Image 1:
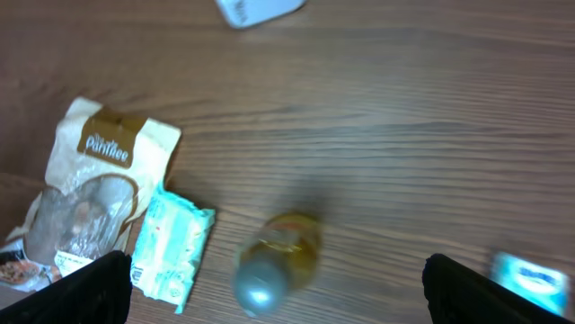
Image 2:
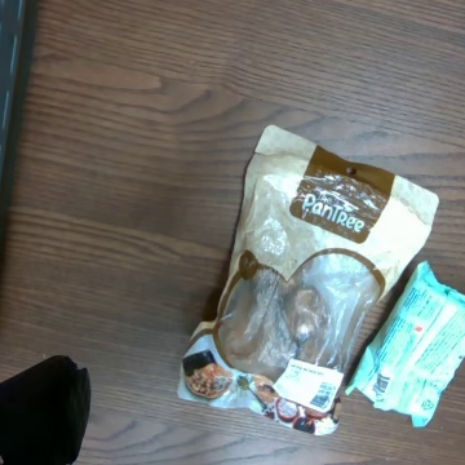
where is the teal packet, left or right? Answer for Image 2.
Right
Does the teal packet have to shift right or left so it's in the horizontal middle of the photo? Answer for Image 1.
Right
